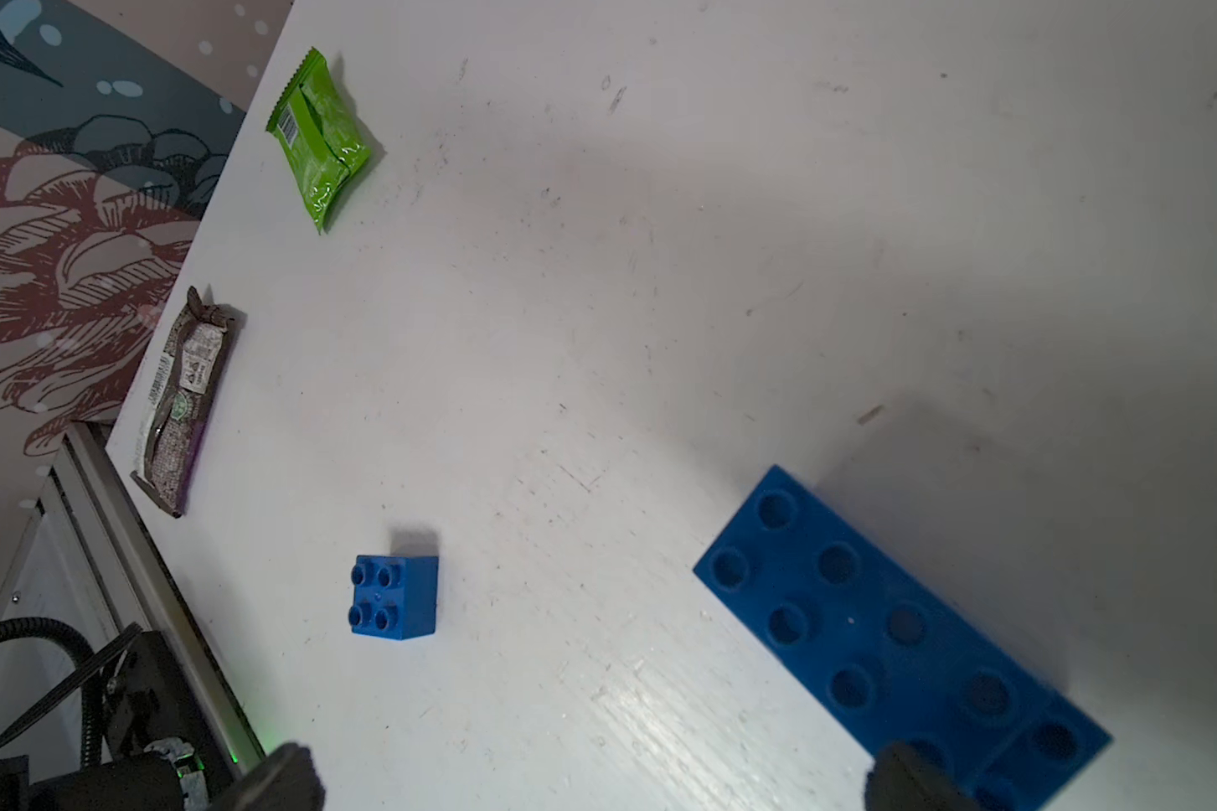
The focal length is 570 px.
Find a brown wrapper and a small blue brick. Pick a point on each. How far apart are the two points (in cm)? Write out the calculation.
Brown wrapper: pixel (184, 400), depth ≈ 34.6 cm
Small blue brick: pixel (394, 596), depth ≈ 23.8 cm
Offset in the image plane ≈ 18.8 cm
Depth offset = 34.6 − 23.8 = 10.8 cm
Distance = √(offset in the image plane² + depth offset²) = √(18.8² + 10.8²) = 21.7 cm
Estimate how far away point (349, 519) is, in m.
0.284
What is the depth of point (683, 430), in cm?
20.3
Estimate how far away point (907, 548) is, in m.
0.165
